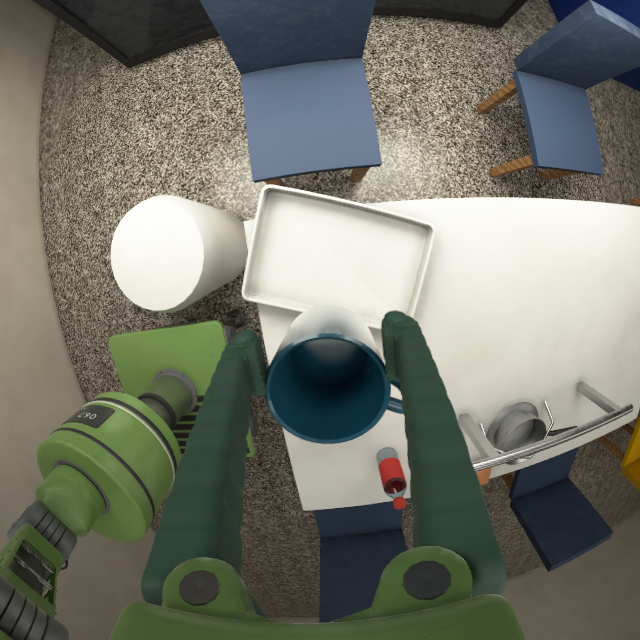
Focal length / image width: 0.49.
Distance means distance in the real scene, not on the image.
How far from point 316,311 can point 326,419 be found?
92 millimetres

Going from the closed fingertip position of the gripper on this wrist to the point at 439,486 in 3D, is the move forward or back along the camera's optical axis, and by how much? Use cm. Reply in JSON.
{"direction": "back", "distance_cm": 16.2}

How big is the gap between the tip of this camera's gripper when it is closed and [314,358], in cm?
7.5

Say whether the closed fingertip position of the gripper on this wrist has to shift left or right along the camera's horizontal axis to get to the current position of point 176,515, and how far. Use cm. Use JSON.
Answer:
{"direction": "left", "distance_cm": 4.2}

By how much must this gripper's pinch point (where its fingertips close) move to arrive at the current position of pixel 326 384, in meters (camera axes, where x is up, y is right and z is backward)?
(-0.044, 0.005, -0.080)

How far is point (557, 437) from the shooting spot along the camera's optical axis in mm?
642

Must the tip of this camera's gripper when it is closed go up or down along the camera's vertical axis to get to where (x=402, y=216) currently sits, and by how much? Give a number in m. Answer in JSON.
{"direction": "up", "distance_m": 0.260}

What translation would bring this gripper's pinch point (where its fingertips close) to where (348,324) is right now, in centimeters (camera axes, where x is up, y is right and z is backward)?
(1.8, 1.9, -0.2)

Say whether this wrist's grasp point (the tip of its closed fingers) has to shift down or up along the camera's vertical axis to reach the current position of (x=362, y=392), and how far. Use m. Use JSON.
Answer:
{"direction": "down", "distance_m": 0.043}

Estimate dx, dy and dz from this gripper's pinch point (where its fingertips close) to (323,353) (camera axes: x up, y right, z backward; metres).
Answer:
(-0.012, 0.001, -0.071)

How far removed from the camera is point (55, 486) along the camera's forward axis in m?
0.426

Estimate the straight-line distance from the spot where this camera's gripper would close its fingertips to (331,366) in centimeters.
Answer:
7.9

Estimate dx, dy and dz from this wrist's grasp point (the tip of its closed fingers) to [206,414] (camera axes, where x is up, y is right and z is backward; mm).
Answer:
(-20, -51, 107)

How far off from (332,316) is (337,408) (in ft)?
0.273

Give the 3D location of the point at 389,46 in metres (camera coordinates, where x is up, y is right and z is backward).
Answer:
(1.430, 0.363, -1.178)

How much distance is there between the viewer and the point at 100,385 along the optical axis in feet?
5.533

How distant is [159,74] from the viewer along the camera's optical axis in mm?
1206

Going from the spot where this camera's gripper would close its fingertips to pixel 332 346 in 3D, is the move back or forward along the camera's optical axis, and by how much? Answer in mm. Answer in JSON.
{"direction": "forward", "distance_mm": 68}

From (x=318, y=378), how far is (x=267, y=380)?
10.5cm

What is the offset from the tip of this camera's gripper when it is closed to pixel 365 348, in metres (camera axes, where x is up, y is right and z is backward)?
(0.002, 0.028, 0.028)
